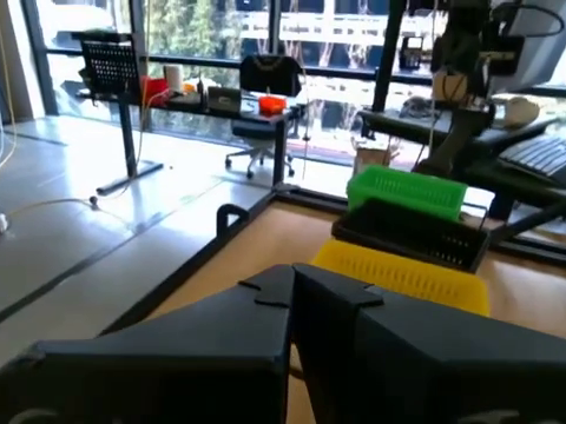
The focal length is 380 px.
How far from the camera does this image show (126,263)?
218.0cm

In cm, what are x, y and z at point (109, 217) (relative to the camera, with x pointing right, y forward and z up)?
(-127.0, 269.1, -3.8)

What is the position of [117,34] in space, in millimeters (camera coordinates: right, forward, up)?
(-1070, 2384, 1144)

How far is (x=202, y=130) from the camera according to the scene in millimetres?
3958

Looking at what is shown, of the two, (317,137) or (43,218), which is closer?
(43,218)

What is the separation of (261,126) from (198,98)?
29.02 inches

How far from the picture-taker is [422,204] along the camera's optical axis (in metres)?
0.52

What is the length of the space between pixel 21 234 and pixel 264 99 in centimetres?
183.6

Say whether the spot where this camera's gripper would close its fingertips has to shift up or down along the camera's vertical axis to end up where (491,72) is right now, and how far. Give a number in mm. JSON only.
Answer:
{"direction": "up", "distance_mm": 256}

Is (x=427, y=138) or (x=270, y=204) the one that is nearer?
(x=270, y=204)

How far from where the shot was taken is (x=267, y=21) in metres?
3.38

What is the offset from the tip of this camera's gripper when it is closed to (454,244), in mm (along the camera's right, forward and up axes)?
(211, 382, -20)

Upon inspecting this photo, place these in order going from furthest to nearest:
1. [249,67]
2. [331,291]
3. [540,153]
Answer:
1. [249,67]
2. [540,153]
3. [331,291]

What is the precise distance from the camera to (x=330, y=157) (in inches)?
142.59

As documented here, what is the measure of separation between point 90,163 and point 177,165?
871mm

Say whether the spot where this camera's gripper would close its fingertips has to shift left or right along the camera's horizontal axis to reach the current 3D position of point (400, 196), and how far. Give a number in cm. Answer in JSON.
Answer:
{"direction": "right", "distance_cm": 15.7}

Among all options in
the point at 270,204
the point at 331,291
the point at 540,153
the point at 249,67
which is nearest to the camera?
the point at 331,291

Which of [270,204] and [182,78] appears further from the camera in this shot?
[182,78]

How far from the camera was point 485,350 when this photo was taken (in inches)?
1.83

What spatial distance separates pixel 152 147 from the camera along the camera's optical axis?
13.178ft

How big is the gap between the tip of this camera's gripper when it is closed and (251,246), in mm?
717

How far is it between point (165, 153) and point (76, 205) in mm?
1254

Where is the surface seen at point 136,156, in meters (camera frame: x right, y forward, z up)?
(-1.367, 3.456, 0.520)

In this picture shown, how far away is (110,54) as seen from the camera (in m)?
2.47

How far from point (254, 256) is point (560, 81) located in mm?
2975

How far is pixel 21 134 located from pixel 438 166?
4.98 metres

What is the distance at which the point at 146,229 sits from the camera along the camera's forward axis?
2573mm
